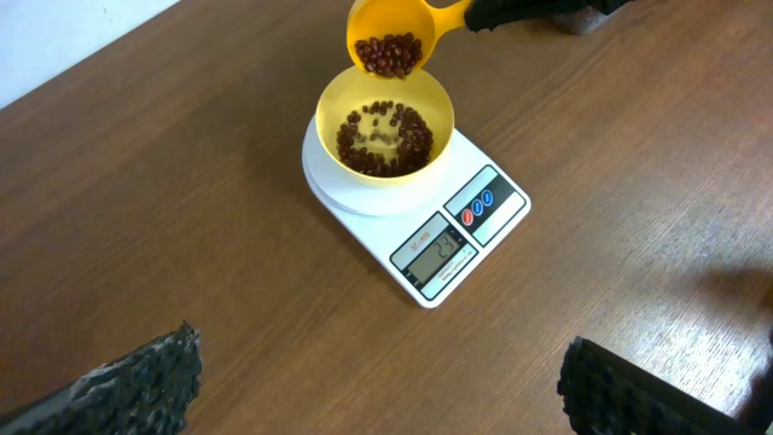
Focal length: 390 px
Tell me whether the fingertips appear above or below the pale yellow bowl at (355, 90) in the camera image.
below
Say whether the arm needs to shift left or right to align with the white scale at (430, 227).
right
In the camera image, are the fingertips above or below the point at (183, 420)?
above
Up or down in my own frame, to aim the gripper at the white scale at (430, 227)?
down
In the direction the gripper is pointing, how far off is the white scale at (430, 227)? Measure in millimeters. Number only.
261
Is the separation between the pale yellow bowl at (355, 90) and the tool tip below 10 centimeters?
no
